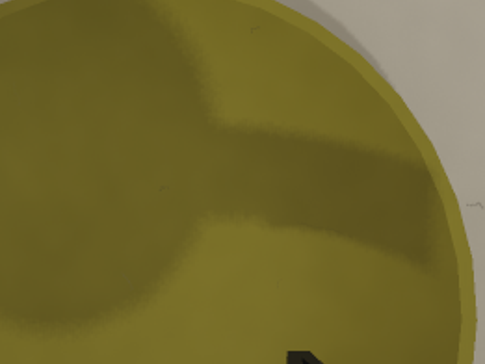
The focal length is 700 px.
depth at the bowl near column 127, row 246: 16.7 cm
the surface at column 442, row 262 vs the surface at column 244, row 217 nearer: the surface at column 442, row 262
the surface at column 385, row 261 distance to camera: 15.5 cm
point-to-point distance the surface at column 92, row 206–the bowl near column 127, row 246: 1.3 cm
